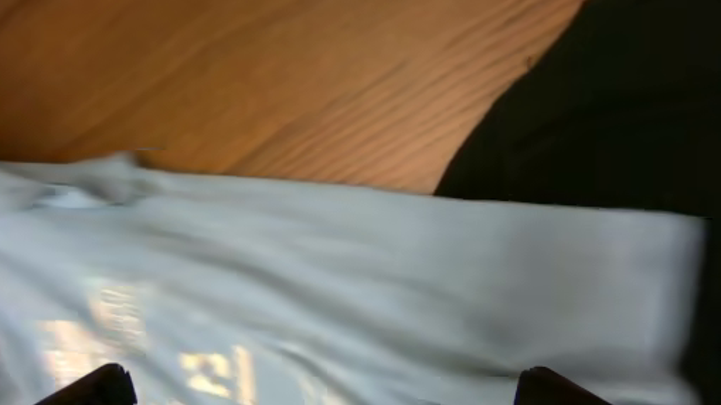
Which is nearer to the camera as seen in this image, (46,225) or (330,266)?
(330,266)

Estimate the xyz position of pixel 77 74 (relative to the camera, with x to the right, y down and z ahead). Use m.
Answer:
(-0.284, -0.129, 0.443)

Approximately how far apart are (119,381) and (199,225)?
1.131ft

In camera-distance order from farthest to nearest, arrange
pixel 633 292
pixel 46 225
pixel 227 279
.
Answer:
1. pixel 46 225
2. pixel 227 279
3. pixel 633 292

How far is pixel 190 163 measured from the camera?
1.363ft

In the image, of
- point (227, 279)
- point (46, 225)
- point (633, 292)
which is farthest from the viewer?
point (46, 225)

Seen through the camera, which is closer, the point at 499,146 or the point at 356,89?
the point at 499,146

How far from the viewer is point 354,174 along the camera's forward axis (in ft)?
1.255

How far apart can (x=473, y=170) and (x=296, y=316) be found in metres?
0.190

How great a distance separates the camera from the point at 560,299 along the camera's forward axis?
0.348 metres

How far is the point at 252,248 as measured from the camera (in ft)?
1.318

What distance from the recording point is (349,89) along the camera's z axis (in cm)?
38.4

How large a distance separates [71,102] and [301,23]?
25.2 cm

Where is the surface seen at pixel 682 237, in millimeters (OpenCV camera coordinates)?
(221, 24, 332)

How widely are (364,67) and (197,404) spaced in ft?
1.117

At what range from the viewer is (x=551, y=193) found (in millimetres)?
350

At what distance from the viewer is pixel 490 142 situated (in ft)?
1.179

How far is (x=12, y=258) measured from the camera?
18.14 inches

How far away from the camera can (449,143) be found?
36.6 centimetres

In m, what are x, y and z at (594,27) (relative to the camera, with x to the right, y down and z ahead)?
(0.166, -0.124, 0.345)

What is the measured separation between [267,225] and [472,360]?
0.202m

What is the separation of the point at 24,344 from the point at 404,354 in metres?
0.408

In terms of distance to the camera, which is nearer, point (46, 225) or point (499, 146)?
point (499, 146)
